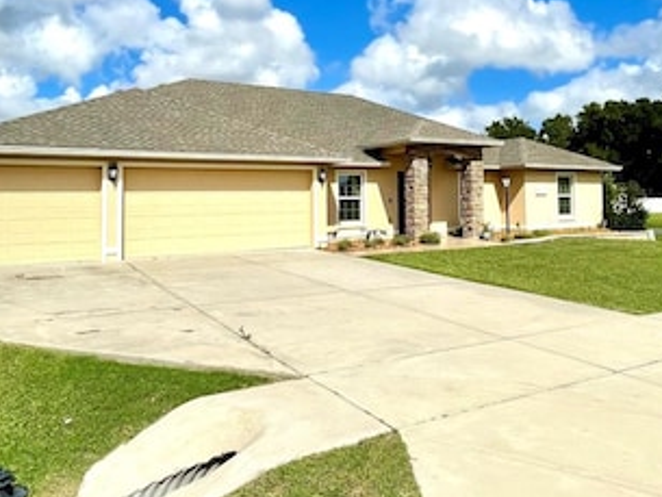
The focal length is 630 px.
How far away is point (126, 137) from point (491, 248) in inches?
393

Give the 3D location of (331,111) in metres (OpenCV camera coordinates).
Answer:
(0.05, -4.98, 22.27)

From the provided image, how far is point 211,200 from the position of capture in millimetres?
16130

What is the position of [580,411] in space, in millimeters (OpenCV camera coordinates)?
(2029, 1286, 5154)

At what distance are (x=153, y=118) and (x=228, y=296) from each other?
8.36 meters

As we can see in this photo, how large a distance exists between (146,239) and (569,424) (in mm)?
12315

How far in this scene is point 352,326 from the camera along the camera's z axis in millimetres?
8320

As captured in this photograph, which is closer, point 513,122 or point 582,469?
point 582,469

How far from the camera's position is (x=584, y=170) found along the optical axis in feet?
76.1

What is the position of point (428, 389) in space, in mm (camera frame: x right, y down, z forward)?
(893, 1225, 5791)

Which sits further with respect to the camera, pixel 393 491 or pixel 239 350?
pixel 239 350

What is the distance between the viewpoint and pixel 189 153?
602 inches

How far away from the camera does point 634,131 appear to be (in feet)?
173

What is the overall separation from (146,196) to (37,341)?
320 inches

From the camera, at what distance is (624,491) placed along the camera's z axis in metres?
3.83

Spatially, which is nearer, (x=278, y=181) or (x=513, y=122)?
(x=278, y=181)

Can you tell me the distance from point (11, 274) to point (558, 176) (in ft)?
59.2

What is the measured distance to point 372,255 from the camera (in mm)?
16488

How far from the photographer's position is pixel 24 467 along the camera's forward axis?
453 centimetres

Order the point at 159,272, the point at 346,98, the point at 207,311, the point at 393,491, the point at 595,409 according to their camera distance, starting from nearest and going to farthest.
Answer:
the point at 393,491 → the point at 595,409 → the point at 207,311 → the point at 159,272 → the point at 346,98

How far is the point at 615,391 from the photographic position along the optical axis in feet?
18.4

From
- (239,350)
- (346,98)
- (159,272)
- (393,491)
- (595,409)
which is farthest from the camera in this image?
(346,98)

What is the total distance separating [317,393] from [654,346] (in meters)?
4.11
